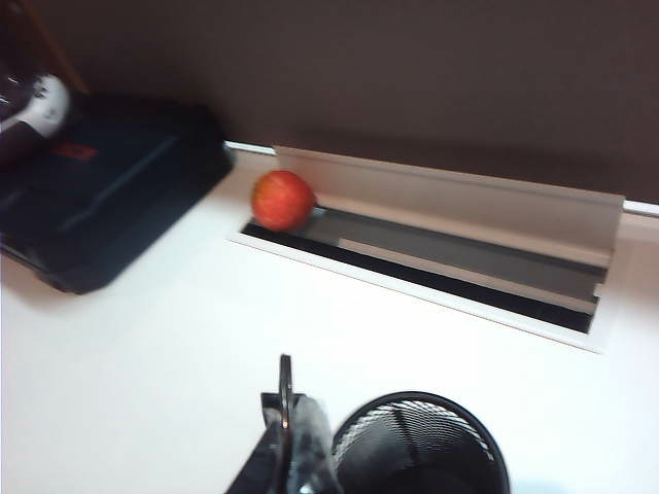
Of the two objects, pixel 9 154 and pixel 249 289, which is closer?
pixel 249 289

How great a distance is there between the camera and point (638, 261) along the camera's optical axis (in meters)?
0.397

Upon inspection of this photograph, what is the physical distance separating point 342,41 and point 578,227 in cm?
27.5

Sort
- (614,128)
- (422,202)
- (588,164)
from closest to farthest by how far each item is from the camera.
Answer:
(614,128)
(588,164)
(422,202)

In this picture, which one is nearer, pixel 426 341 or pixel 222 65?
pixel 426 341

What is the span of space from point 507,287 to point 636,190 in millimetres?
138

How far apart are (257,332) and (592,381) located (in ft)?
0.927

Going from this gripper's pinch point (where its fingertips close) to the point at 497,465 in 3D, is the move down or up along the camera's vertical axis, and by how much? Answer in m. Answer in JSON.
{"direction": "down", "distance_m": 0.065}

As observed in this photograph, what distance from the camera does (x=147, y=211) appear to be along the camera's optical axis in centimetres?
56.2

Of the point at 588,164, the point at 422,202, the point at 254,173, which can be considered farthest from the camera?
the point at 254,173

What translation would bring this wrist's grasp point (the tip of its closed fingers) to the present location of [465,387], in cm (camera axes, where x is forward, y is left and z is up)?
(26.2, -10.8, -7.1)

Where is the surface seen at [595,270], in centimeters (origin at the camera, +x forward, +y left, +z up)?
(40.3, -22.3, -2.1)

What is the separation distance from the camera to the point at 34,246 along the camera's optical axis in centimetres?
47.8

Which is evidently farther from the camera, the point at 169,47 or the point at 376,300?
the point at 169,47

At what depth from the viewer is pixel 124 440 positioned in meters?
0.402

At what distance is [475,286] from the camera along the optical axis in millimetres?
423

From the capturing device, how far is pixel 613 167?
0.400 m

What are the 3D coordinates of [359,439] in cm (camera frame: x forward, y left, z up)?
(26.1, -1.4, -10.8)

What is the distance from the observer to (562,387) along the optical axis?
33.8 centimetres

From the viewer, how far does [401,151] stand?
0.512m

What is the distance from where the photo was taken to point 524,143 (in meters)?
0.426

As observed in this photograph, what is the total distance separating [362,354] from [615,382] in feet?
0.615

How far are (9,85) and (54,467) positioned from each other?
1.535 feet

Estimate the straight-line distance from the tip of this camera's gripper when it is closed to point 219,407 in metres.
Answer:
0.334

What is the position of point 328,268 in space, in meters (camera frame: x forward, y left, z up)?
(0.490, 0.007, -0.024)

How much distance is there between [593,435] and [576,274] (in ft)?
0.469

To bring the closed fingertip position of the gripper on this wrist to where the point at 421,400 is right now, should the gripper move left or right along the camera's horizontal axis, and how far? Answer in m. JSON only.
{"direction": "right", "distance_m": 0.055}
